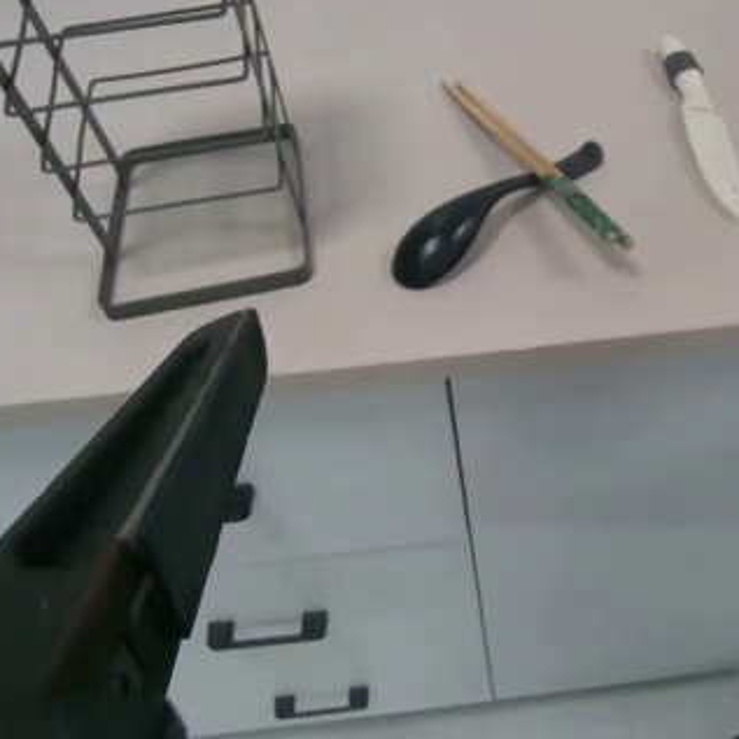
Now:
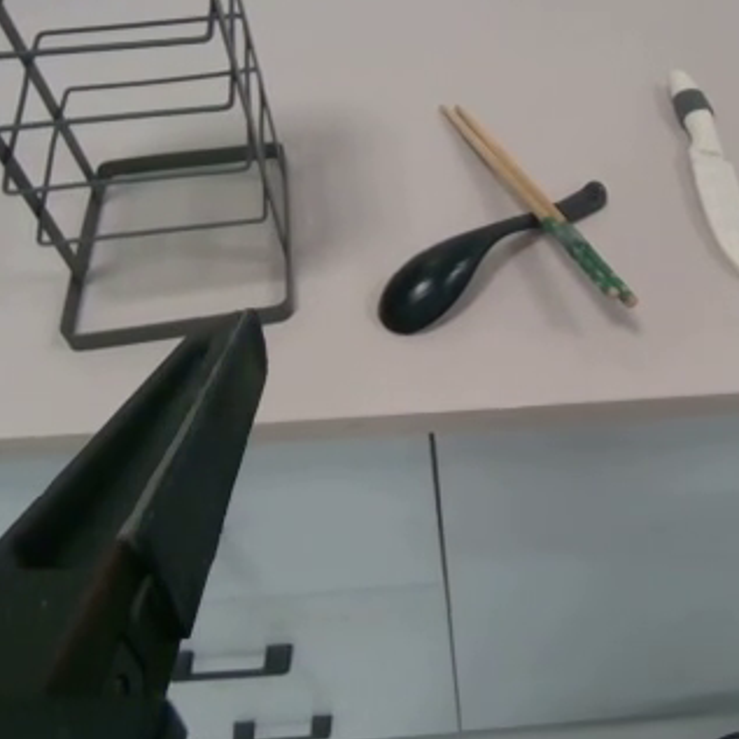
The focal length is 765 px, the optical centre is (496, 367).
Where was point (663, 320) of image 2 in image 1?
[661, 263]
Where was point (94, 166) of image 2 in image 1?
[120, 154]
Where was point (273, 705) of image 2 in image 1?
[312, 675]
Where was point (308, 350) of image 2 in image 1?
[327, 308]
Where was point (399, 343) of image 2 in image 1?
[412, 297]
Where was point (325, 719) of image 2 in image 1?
[361, 690]
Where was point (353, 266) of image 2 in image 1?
[366, 229]
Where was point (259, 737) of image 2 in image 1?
[300, 710]
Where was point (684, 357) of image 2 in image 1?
[682, 295]
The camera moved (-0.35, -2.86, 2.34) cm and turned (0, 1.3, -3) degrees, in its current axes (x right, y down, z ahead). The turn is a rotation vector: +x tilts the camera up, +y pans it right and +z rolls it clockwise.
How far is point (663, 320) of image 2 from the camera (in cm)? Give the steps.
Same point in image 1: (661, 263)
Lens distortion: small
With the camera's turn undone = (661, 263) rotated by (0, -1.3, 3) degrees = (648, 272)
Disparity in y = 272 − 320 = -48 px
Pixels from centre = 272 − 367 = -95 px
Depth = (focal length × move down − pixels from centre × move ahead) ÷ disparity = (765 × (-2.86) − (-95) × 2.34) ÷ (-48) = (-2187.9 − (-222.3)) ÷ (-48) = -1965.6 ÷ (-48) = 40.9 cm
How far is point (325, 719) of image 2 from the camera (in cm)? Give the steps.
Same point in image 1: (361, 690)
Lens distortion: small
With the camera's turn undone = (361, 690) rotated by (0, -1.3, 3) degrees = (326, 683)
Disparity in y = 683 − 719 = -36 px
Pixels from centre = 683 − 367 = 316 px
Depth = (focal length × move down − pixels from centre × move ahead) ÷ disparity = (765 × (-2.86) − 316 × 2.34) ÷ (-36) = (-2187.9 − 739.44) ÷ (-36) = -2927.34 ÷ (-36) = 81.3 cm
